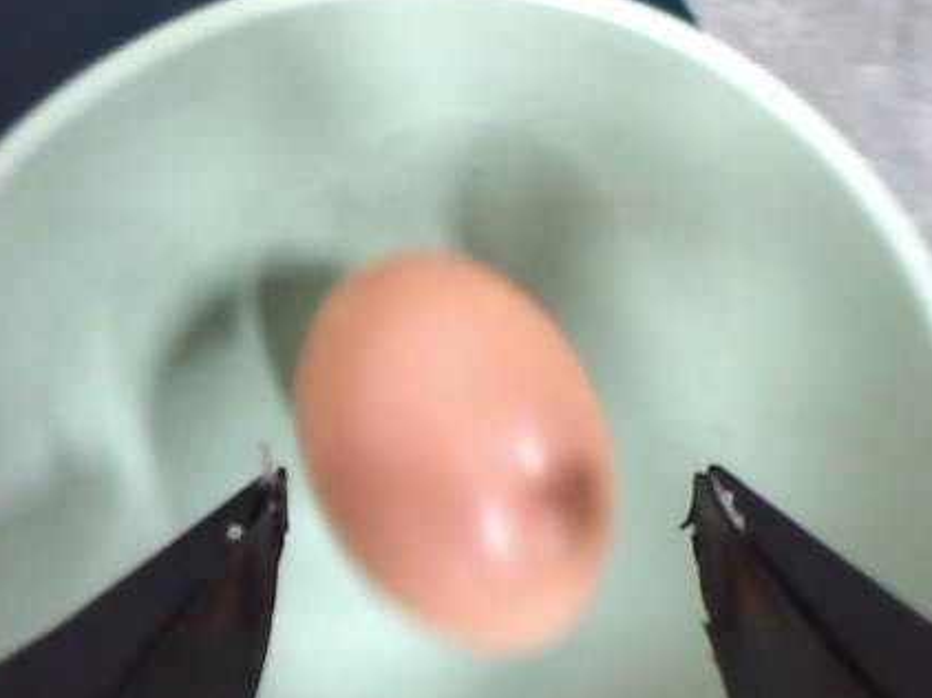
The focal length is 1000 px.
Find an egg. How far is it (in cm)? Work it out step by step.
Position in the image: (456, 442)
Opposite edges: (367, 268), (553, 640)
Size in pixels = sqrt((553 - 367)^2 + (640 - 268)^2) = 416 px
Real size: about 5.8 cm
Distance from the camera = focal length * real size / size in pixels = 1000 * 5.8 / 416 = 13.9 cm
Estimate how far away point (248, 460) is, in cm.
16.5
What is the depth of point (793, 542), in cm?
10.5
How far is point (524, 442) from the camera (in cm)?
13.3
